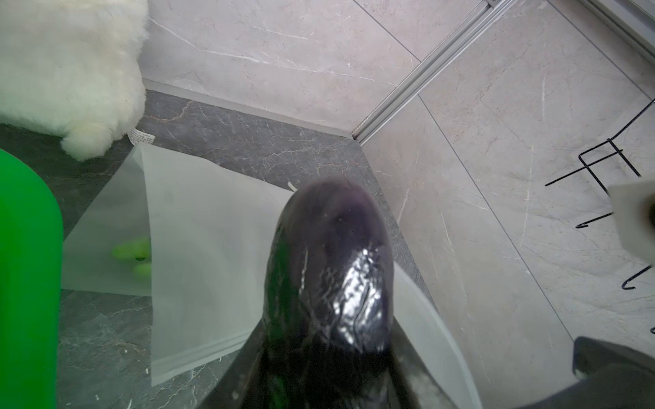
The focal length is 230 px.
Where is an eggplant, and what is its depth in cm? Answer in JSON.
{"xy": [330, 282], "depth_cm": 6.6}
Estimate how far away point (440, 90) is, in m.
0.55
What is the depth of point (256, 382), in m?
0.07
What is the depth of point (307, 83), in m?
0.46
